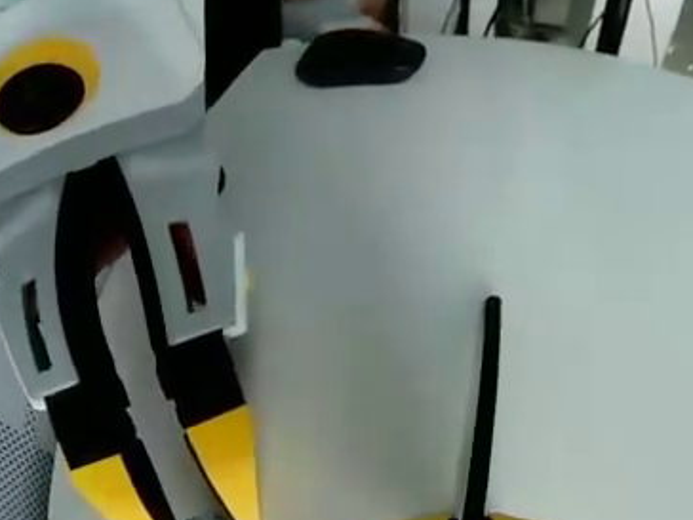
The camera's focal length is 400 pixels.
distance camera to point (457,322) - 151 millimetres
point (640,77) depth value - 275 millimetres
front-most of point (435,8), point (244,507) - point (244,507)
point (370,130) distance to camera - 244 millimetres
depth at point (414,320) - 155 millimetres
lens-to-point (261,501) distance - 121 millimetres
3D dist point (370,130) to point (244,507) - 212 millimetres
